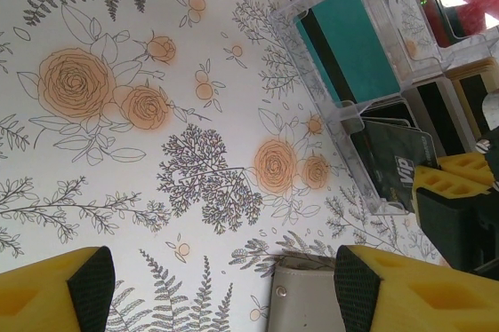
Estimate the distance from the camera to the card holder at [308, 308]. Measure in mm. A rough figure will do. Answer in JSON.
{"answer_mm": 240}
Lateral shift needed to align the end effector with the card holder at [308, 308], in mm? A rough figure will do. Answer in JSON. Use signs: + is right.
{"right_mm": 61}
